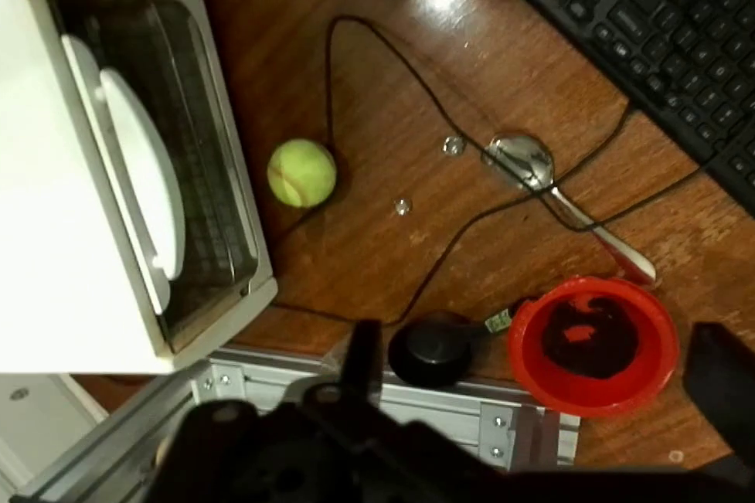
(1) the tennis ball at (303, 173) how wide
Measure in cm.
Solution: 6.2 cm
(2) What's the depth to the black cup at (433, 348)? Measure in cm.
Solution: 61.0 cm
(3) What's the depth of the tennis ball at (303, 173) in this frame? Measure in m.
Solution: 0.510 m
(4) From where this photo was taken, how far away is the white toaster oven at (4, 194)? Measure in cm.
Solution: 40.9 cm
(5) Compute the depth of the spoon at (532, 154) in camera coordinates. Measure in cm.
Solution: 49.9 cm
